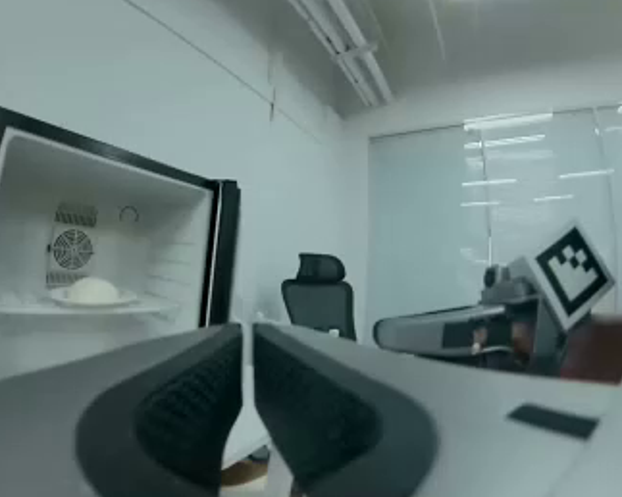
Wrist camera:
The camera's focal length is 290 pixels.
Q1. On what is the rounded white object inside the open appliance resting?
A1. The rounded white object is resting on a plate.

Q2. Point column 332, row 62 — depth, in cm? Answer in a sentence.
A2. Point column 332, row 62 lies at roughly 280 centimeters from the camera.

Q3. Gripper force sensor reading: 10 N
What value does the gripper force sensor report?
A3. 10 N

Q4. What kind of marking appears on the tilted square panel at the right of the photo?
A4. A black-and-white square fiducial marker

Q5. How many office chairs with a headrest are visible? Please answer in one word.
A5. One

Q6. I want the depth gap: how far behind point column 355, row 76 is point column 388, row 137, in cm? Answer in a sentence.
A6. The range offset of point column 388, row 137 beyond point column 355, row 76 is 54 centimeters.

